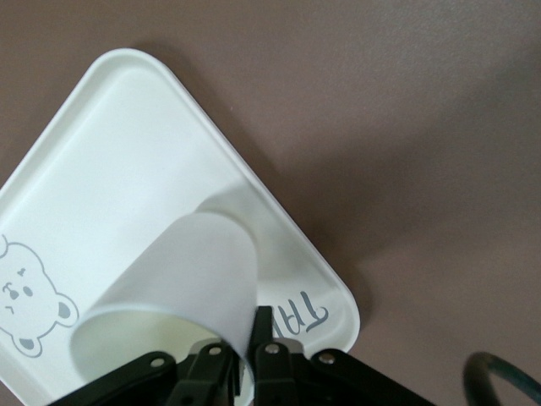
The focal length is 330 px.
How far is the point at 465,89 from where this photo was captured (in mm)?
151

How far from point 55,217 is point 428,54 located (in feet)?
0.831

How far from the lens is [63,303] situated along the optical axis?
0.254 meters

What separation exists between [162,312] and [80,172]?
0.474 feet

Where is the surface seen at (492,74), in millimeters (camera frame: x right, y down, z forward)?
(100, -59, 147)

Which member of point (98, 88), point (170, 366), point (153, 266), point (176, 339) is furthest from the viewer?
point (98, 88)

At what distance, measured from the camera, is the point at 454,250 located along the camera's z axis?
173 mm

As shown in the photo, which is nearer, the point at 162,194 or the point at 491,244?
the point at 491,244

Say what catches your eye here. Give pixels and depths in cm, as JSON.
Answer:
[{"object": "cup", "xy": [183, 296], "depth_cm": 12.1}]

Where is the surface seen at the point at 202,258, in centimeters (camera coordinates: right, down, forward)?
(-3.1, 2.4, 14.6)

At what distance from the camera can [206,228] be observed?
0.562 feet

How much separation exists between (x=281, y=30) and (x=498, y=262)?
0.163 meters

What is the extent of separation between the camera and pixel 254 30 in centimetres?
16.6

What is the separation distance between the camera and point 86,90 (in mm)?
188

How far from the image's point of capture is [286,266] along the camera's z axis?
0.196 meters

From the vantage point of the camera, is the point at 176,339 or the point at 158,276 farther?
the point at 176,339

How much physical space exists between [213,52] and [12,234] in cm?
20.9

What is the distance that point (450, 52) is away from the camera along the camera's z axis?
0.149 meters
